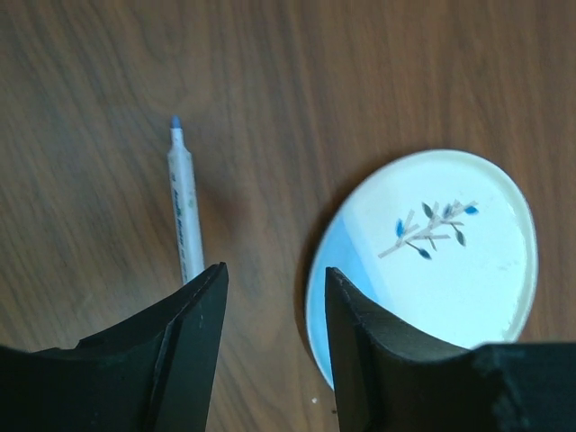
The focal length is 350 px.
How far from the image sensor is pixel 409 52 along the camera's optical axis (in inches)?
9.57

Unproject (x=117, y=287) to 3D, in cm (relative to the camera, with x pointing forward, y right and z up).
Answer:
(20.3, -10.3, -4.0)

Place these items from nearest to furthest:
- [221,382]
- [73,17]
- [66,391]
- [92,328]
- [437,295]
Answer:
[66,391]
[73,17]
[92,328]
[221,382]
[437,295]

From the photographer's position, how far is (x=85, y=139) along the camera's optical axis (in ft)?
0.617

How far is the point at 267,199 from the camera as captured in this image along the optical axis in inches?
8.85

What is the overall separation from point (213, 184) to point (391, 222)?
12.4 centimetres

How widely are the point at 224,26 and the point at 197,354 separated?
0.183m

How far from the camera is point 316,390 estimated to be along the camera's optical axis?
25.6 centimetres

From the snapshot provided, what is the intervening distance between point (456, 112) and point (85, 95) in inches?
9.73

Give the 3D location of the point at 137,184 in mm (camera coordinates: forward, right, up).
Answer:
(199, -89, 19)

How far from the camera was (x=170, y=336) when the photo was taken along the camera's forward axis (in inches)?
3.22

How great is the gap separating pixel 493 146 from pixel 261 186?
0.634 ft

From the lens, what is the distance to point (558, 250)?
0.321 m

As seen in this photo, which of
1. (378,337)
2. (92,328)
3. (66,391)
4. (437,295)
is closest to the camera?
(66,391)

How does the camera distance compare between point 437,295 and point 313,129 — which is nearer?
point 313,129

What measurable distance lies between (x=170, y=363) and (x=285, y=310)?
16.5cm

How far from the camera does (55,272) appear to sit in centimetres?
19.2

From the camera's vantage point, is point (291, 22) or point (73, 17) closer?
point (73, 17)

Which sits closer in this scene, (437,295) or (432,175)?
(432,175)

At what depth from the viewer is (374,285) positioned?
25.1 centimetres

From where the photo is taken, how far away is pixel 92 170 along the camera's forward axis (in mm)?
191

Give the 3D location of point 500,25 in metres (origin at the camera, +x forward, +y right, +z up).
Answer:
(0.265, 0.158, 0.148)

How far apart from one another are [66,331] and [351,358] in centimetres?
18.0
